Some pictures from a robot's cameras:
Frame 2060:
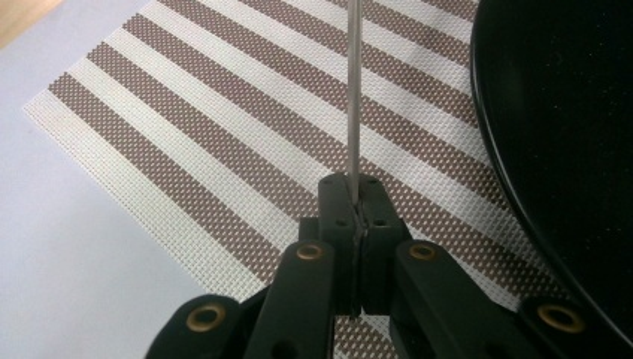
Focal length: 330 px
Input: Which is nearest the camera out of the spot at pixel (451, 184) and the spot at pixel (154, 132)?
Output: spot at pixel (451, 184)
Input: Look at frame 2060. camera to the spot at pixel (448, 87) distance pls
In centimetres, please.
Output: 12.8
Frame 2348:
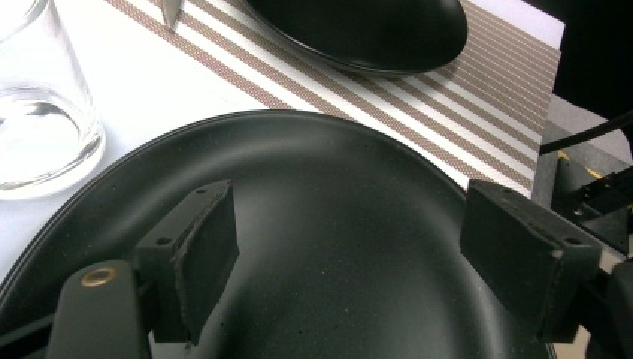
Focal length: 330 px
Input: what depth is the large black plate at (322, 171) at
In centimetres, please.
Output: 17.5
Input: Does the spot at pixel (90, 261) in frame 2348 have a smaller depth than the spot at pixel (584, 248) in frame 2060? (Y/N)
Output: N
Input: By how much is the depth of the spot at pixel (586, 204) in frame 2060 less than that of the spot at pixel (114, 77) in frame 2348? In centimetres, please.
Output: 10.4
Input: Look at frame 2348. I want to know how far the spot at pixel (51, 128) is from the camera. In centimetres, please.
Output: 13.2
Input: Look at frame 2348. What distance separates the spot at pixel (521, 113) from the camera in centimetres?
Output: 28.6
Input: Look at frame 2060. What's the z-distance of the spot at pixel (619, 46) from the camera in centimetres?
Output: 11.6
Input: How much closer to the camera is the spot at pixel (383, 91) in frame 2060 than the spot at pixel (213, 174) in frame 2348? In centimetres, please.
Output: 2.7
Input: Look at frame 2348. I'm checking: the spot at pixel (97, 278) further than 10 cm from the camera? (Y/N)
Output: N
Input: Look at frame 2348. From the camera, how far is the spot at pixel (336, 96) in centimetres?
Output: 23.9
